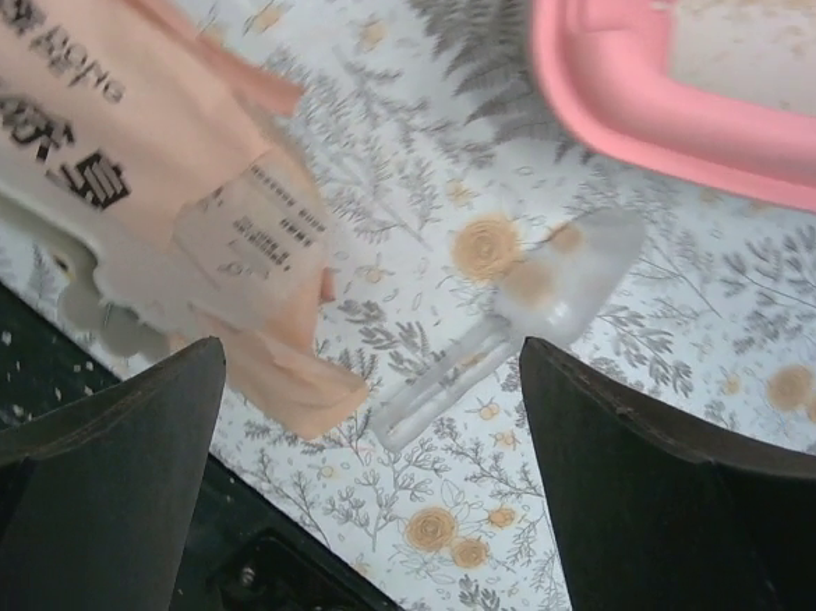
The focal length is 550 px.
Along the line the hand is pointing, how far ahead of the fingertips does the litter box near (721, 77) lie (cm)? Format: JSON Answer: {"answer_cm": 25.2}
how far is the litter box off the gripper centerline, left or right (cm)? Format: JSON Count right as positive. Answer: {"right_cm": 22.7}
